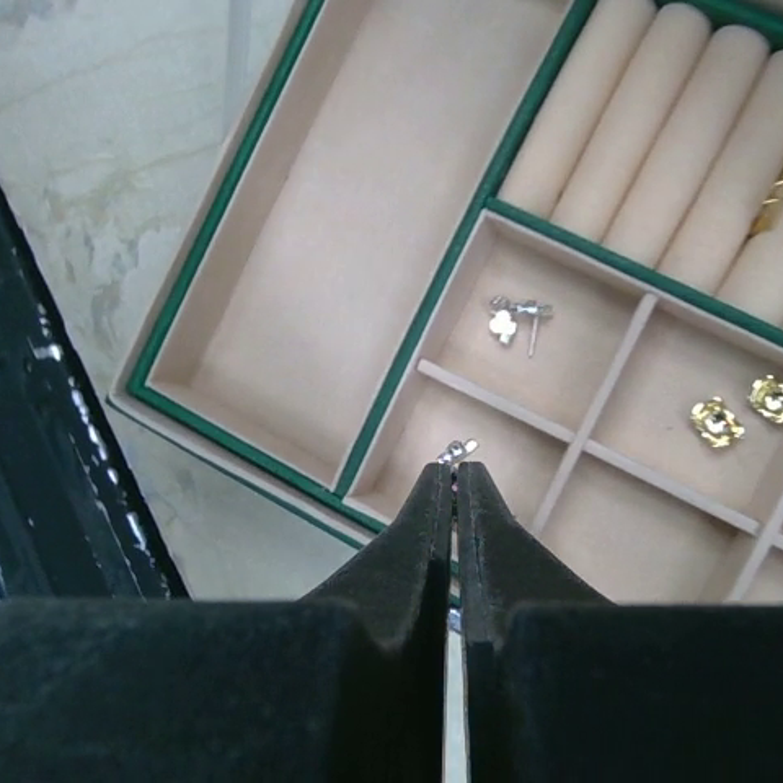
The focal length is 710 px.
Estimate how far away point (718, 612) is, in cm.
3.4
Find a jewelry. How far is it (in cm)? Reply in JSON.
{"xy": [720, 428], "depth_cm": 18.0}
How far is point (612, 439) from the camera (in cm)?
18.6
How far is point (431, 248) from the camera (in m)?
0.197
